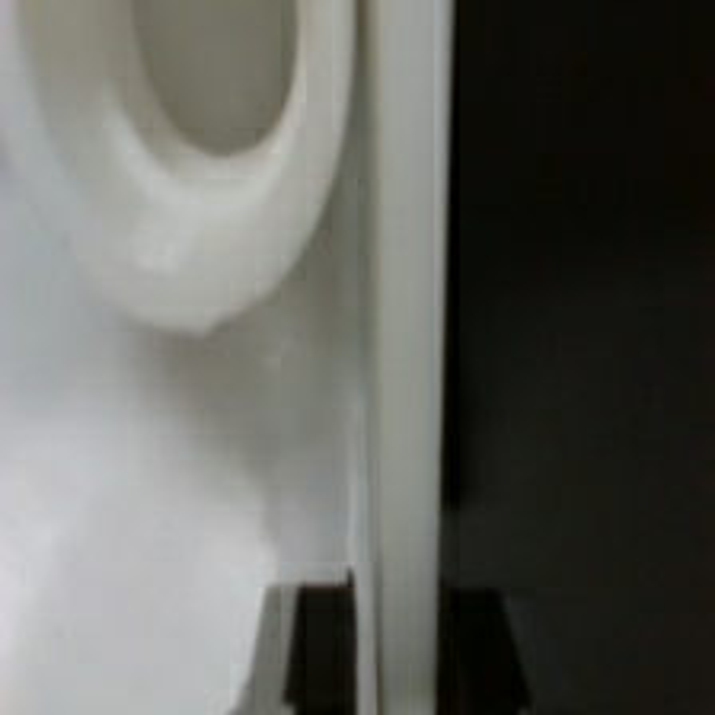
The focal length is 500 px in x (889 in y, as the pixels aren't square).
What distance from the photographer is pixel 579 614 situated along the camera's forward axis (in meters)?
0.105

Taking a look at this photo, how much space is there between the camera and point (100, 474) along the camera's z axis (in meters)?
0.091

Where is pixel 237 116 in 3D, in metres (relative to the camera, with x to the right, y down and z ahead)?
(-0.019, -0.020, 0.077)

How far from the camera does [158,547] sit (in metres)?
0.094

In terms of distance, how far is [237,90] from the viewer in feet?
0.251

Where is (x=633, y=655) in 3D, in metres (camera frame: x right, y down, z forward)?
(0.059, 0.037, 0.109)

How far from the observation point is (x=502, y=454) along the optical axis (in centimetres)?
9.5

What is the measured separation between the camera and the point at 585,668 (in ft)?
0.356

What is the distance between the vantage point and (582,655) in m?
0.108

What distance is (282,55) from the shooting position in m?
0.076

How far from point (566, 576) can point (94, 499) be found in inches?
3.60

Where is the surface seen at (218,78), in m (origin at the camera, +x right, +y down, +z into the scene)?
(-0.022, -0.023, 0.076)

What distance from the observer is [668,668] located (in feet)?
0.365
